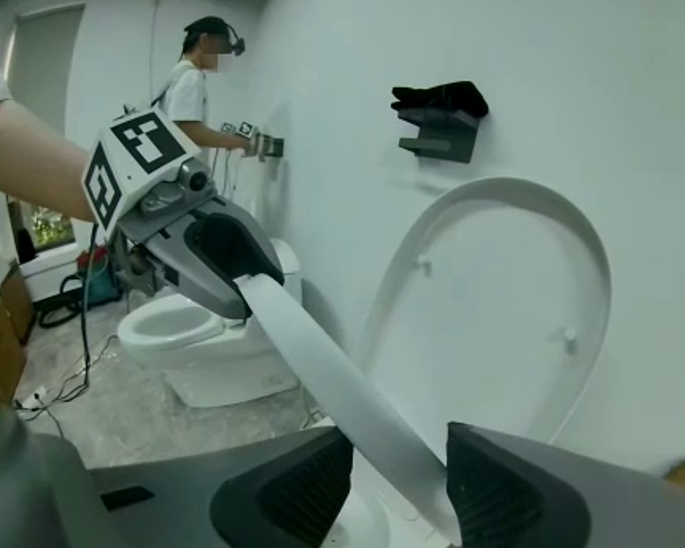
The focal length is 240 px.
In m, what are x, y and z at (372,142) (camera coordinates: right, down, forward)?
(0.082, -0.428, 0.741)

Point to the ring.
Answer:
(320, 370)

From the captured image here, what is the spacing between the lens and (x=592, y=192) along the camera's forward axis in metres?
0.274

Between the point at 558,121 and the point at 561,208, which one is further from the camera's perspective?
the point at 558,121

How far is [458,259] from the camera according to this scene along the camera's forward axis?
354mm

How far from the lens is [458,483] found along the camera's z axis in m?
0.064

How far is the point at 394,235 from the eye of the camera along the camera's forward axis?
27.74 inches

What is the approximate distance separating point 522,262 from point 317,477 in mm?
339

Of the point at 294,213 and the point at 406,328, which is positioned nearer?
the point at 406,328

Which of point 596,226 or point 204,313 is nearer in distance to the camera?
point 596,226

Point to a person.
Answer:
(201, 91)

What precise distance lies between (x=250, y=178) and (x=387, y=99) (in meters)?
1.231

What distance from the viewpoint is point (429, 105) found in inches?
16.78

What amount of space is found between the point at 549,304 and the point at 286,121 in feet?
4.934

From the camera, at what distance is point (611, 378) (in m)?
0.246

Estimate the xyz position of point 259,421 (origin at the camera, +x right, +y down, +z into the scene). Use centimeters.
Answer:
(-37.2, 59.9, 90.7)

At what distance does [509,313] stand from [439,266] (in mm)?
141

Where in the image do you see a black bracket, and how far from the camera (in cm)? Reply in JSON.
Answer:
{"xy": [441, 115], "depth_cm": 42.3}

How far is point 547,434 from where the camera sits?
0.190m

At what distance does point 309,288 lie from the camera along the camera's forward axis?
124.9 cm
